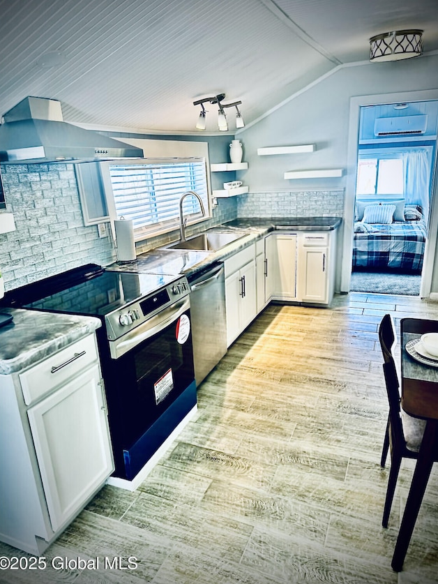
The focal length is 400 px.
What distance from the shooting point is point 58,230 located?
2401mm

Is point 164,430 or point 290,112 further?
point 290,112

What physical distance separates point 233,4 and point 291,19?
62cm

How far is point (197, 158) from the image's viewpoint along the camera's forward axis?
3.98 metres

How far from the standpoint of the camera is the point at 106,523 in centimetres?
186

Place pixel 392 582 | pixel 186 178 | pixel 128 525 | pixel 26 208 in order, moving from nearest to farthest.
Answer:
pixel 392 582, pixel 128 525, pixel 26 208, pixel 186 178

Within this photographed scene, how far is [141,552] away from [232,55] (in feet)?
9.38

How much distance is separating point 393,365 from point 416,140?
6.12m

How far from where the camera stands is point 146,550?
173 cm

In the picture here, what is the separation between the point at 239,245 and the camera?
3401 mm

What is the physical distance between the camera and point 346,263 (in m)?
4.70

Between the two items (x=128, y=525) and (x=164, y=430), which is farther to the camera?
(x=164, y=430)

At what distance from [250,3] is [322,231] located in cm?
232

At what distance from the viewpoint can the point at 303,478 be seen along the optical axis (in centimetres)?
207

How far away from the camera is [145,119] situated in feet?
9.88

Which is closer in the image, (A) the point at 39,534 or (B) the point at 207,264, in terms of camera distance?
(A) the point at 39,534

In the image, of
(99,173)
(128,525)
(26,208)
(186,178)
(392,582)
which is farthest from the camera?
(186,178)

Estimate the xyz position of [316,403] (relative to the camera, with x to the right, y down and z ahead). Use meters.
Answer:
(0.65, 0.75, 2.70)

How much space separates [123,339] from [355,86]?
3.76 metres

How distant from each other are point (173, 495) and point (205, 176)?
309cm

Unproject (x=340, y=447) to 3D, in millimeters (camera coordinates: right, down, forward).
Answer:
(682, 876, 2281)

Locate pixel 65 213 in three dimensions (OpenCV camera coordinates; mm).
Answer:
(-929, -476, 2446)

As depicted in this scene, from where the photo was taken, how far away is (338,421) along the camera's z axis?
251 centimetres
